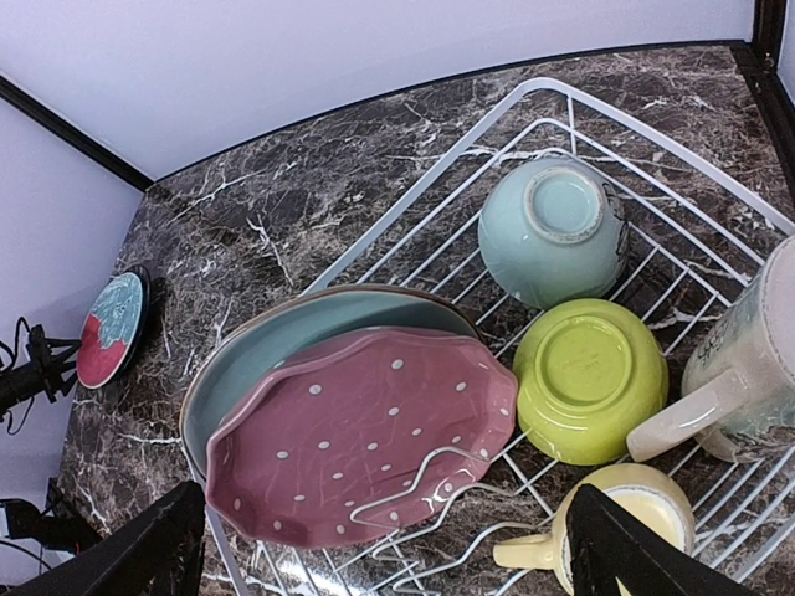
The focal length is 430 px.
[request] camera frame (x right, y up, z forward): where is the yellow mug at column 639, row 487 relative to the fingertip point, in millimetres?
[reply] 104, -26, 50
